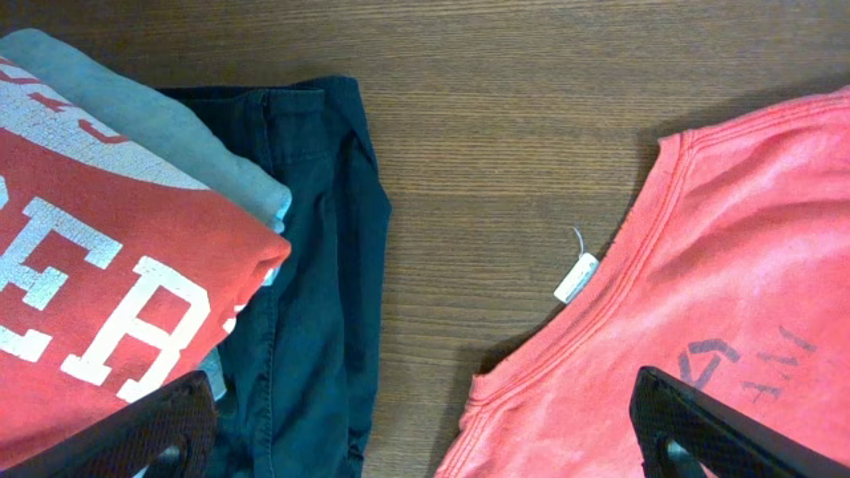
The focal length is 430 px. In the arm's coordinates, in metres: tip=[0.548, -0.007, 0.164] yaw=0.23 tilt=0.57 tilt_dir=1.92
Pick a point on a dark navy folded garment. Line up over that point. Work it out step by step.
Dark navy folded garment: pixel (312, 292)
Where the gripper would land: (446, 326)
Gap right in the picture ≈ -0.072 m
Gap up in the picture ≈ 0.020 m
Picture right, in the arm's axes = (cos(yaw), sin(yaw)) = (cos(0.23), sin(0.23)) = (0.974, 0.228)
Picture up, in the arm's axes = (-sin(yaw), cos(yaw)) = (-0.228, 0.974)
Move = gap right * picture right + gap up * picture up = -0.072 * (0.974, 0.228) + 0.020 * (-0.228, 0.974) = (-0.075, 0.003) m
New position = tip + move = (0.548, -0.007) + (-0.075, 0.003) = (0.473, -0.004) m
Length of the move = sqrt((-0.075)^2 + 0.003^2) = 0.075 m
Lined up already (within 0.02 m)? 0.075 >= 0.02, so no
